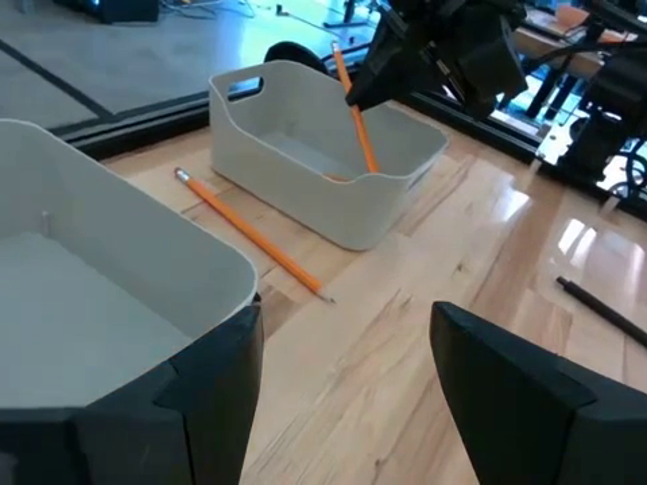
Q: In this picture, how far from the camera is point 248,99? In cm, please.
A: Point 248,99 has a depth from the camera of 43.6cm.
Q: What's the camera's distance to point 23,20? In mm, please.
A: Relative to the camera, point 23,20 sits at a depth of 2645mm.
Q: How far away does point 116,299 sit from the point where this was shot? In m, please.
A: The camera is separated from point 116,299 by 0.269m.
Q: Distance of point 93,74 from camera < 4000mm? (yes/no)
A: yes
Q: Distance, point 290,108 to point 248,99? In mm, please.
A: A string stretched from point 290,108 to point 248,99 would measure 58mm.
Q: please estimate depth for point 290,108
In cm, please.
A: From where the picture was taken, point 290,108 is about 47.9cm away.
